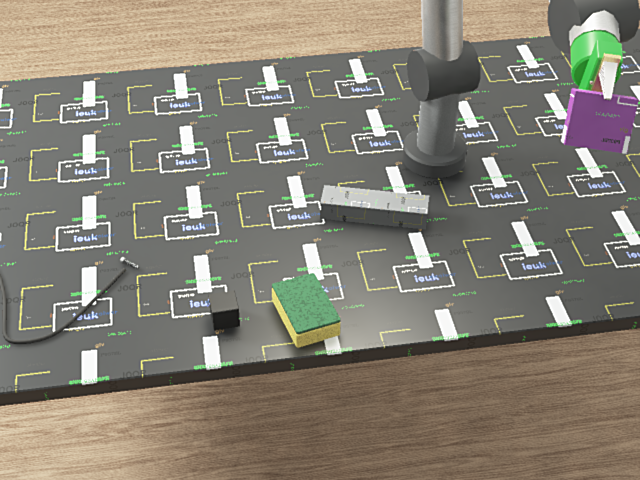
Operator: Range to the block seen at (224, 310) (cm)? No need to be exact.
Robot: 151 centimetres.
Operator: How far is point (409, 93) from me, looking through this camera (cm)? No need to be exact.
Robot: 201 centimetres.
Operator: Camera-to-sponge seen at (306, 309) range (cm)? No need to be exact.
Robot: 152 centimetres.
Operator: How far from the camera would you say the box seen at (374, 207) is (cm)? No need to be exact.
Robot: 170 centimetres.
Operator: What depth does the camera see point (601, 137) at (cm)? No need to be exact.
Robot: 130 centimetres.
Operator: What distance is point (579, 67) from the camera at (cm)? No need to be exact.
Robot: 136 centimetres.
Operator: Would point (257, 55) be more than 140 centimetres from the camera in this shot? (yes/no)
Robot: Yes.
